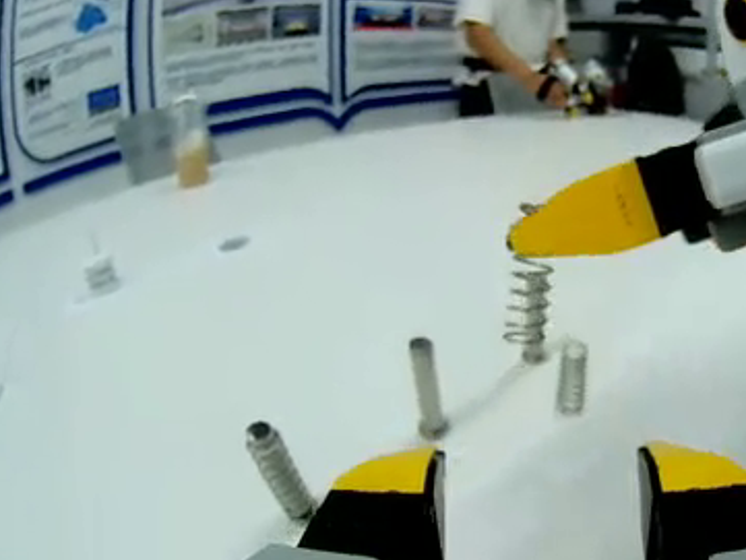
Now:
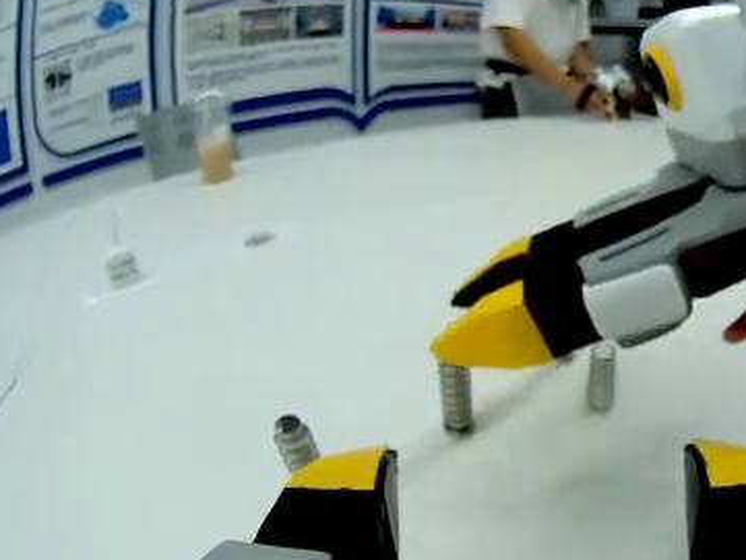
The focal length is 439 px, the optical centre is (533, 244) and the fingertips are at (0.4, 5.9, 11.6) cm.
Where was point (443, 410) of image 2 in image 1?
[416, 413]
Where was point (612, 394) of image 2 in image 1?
[583, 394]
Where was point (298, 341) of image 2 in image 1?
[272, 347]
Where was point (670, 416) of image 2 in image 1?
[641, 413]
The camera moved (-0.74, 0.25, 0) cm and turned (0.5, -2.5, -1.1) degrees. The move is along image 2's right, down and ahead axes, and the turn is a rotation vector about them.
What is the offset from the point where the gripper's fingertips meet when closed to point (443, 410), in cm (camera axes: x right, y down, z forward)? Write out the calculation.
Same point in image 1: (416, 413)
Lens distortion: too large to triangulate
Depth by eye: about 20.9 cm
Right of the camera: about -4.6 cm
Down from the camera: about 8.5 cm
From the fingertips = (right, down, depth) - fingertips = (-4.6, 8.5, 20.9) - (0.4, 5.9, 11.6) = (-5.0, 2.6, 9.3) cm
Between the fingers? no
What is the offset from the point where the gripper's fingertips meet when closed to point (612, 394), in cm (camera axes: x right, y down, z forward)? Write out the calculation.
Same point in image 1: (583, 394)
Lens distortion: too large to triangulate
Depth by eye: about 23.8 cm
Right of the camera: about 4.5 cm
Down from the camera: about 8.6 cm
From the fingertips = (right, down, depth) - fingertips = (4.5, 8.6, 23.8) - (0.4, 5.9, 11.6) = (4.1, 2.7, 12.2) cm
Between the fingers? no
